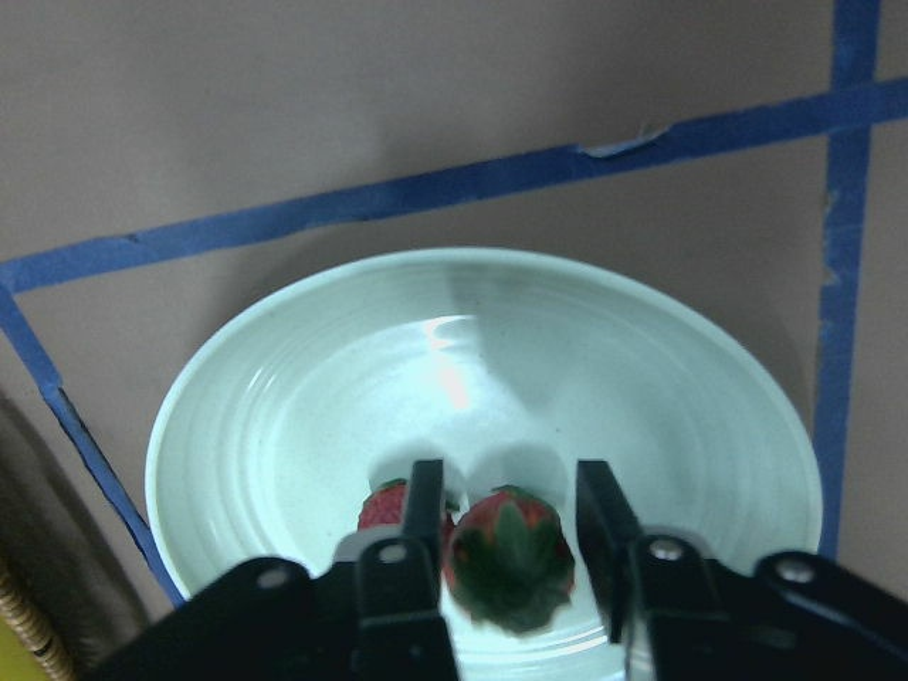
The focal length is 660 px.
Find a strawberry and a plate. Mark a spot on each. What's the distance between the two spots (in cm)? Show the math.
Strawberry: at (508, 561), depth ≈ 17.4 cm
Plate: at (515, 365), depth ≈ 18.4 cm
Offset across the image ≈ 5.1 cm
Depth offset = 18.4 − 17.4 = 1.0 cm
Straight-line distance = √(offset across the image² + depth offset²) = √(5.1² + 1.0²) = 5.2 cm
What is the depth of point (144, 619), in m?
0.264
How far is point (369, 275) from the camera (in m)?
0.158
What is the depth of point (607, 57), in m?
0.151
